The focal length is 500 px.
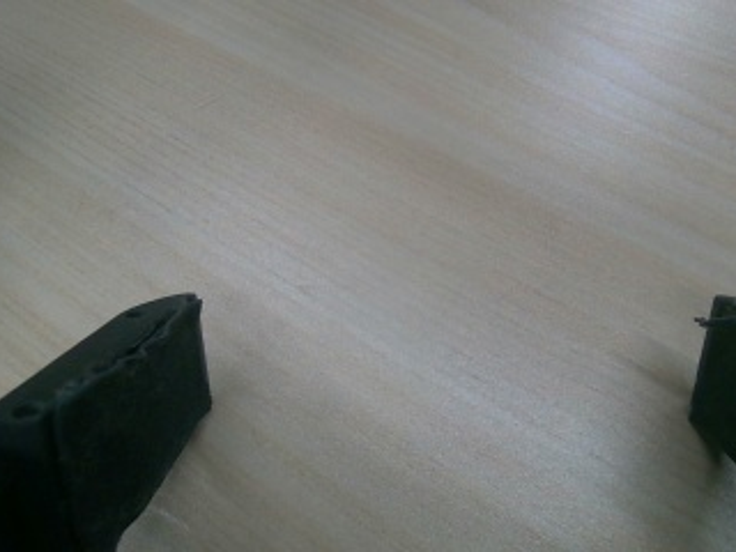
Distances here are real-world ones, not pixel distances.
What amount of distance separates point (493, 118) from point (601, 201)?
0.115 ft

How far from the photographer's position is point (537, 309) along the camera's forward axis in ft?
0.340

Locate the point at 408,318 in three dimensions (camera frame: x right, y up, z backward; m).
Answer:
(0.009, -0.009, -0.105)

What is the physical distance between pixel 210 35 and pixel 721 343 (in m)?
0.149

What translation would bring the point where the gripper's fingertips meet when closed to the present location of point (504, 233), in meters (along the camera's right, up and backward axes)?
(0.015, 0.016, -0.001)

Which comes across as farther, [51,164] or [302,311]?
[51,164]

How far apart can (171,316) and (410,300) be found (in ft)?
0.161

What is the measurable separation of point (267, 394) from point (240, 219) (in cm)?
4.2

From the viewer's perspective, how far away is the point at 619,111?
5.02 inches

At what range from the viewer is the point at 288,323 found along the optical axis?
0.347ft

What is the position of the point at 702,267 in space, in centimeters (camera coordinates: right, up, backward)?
(7.4, 0.2, -10.6)

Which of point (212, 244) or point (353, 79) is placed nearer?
point (212, 244)

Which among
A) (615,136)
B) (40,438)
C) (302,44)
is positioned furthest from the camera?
(302,44)

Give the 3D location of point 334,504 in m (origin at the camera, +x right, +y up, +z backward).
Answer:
(-0.006, -0.041, -0.089)

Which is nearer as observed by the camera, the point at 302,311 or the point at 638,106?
the point at 302,311

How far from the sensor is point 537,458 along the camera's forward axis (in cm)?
9.1

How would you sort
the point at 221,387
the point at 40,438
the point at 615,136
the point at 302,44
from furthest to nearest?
the point at 302,44, the point at 615,136, the point at 221,387, the point at 40,438

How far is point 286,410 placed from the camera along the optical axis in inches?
3.84

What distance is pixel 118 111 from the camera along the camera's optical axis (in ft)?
0.446

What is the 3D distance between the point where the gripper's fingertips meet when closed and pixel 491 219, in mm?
23

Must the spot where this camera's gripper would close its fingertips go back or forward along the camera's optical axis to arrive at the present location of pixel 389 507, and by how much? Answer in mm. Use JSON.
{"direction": "back", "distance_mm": 23}

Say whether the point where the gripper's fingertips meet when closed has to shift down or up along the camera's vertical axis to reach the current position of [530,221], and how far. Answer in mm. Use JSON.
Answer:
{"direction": "up", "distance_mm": 19}

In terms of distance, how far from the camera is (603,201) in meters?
0.115

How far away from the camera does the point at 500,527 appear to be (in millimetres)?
86

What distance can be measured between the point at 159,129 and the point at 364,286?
70 millimetres

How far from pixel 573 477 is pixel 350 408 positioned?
43mm

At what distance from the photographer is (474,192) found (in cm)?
11.8
